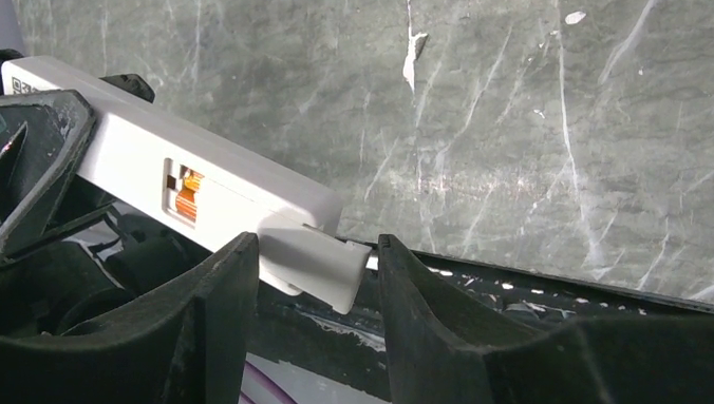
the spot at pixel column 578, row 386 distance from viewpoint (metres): 0.033
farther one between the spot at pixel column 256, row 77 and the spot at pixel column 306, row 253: spot at pixel column 256, row 77
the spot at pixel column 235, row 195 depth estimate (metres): 0.147
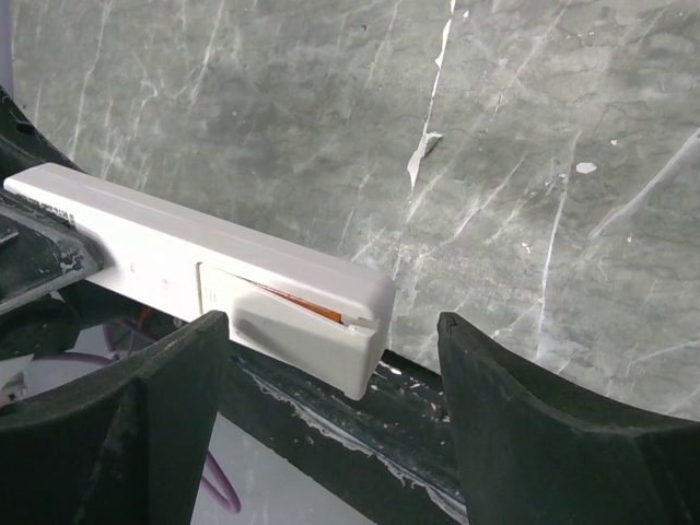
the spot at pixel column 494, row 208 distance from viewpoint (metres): 0.247
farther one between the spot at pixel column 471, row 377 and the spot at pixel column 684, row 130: spot at pixel column 684, row 130
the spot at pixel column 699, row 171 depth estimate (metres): 0.196
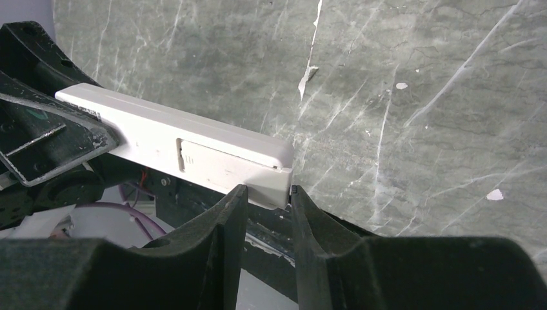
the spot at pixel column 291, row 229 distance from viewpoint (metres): 0.309
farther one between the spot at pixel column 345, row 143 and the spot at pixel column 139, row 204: spot at pixel column 139, row 204
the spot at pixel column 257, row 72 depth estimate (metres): 0.290
